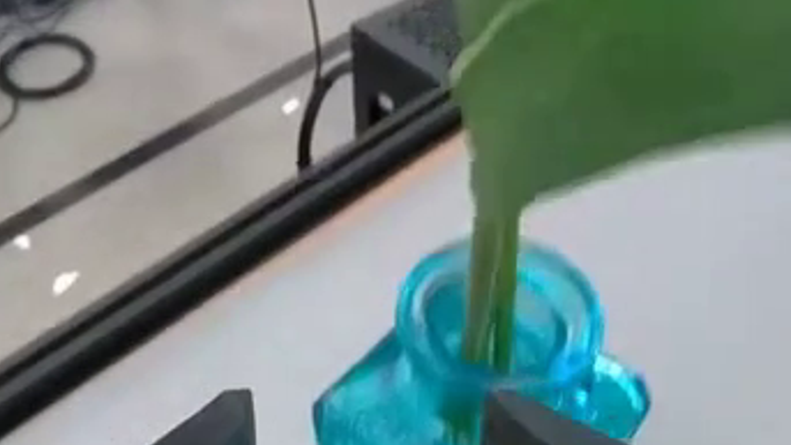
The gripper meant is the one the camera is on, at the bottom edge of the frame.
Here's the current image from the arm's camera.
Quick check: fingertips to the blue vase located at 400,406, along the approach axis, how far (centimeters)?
Still 7.8 centimeters.
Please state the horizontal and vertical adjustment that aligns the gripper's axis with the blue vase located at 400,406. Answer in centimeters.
The sideways and vertical offset from the gripper's axis to the blue vase located at 400,406 is 1.5 centimeters to the right and 3.6 centimeters down.
